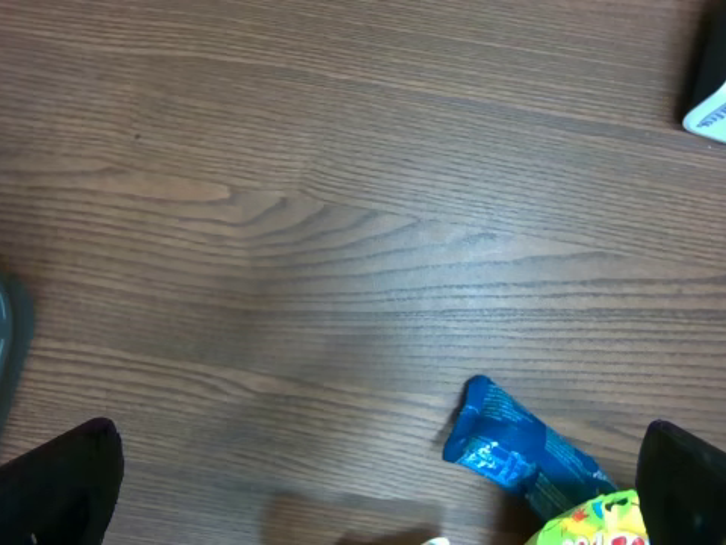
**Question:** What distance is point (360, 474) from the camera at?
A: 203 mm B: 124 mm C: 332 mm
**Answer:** C

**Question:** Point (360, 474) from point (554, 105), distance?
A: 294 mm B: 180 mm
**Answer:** A

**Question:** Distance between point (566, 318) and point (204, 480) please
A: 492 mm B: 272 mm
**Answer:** B

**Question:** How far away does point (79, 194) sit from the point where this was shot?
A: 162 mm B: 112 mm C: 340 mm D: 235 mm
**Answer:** C

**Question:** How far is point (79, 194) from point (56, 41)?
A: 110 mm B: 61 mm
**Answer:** A

